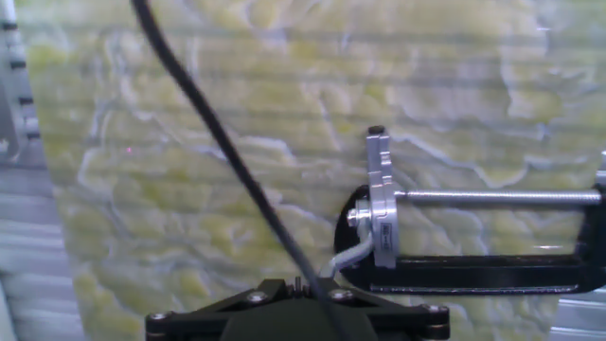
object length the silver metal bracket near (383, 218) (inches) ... 5
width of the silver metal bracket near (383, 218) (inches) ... 1
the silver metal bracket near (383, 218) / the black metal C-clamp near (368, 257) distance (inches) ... 4
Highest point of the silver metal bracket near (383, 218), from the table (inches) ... 3
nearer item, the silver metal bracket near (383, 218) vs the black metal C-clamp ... silver metal bracket
